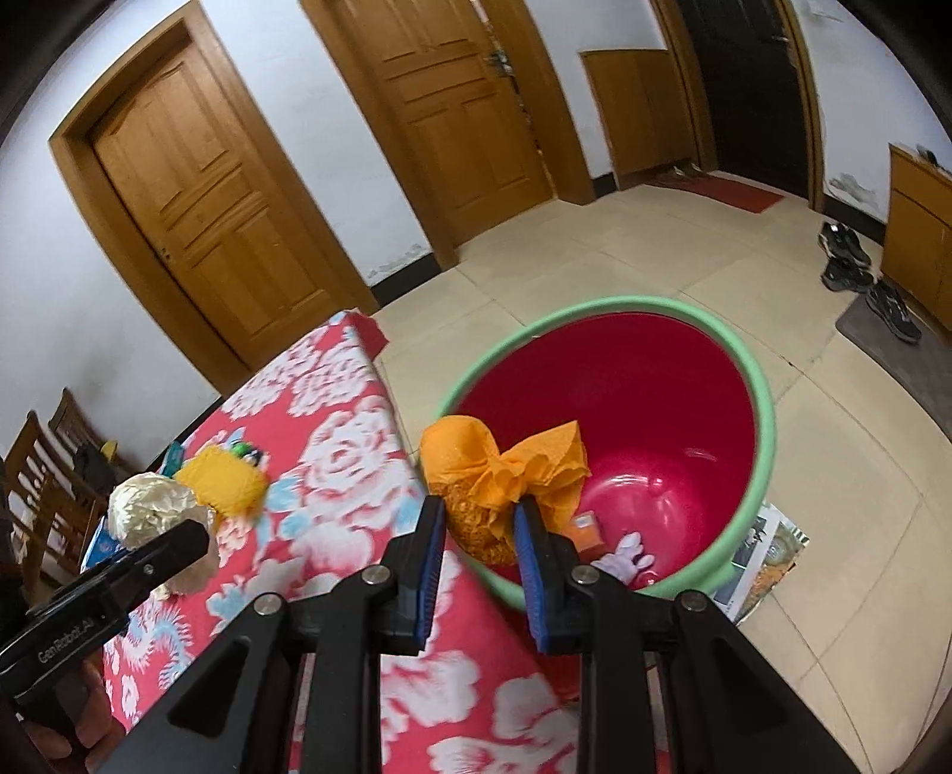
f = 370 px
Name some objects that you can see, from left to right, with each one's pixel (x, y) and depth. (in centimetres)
1. yellow sponge: [224, 482]; 23.8 cm
2. small orange box: [583, 530]; 37.5 cm
3. red plastic basin: [672, 412]; 31.8 cm
4. red door mat: [738, 194]; 134.6 cm
5. magazine: [772, 546]; 30.1 cm

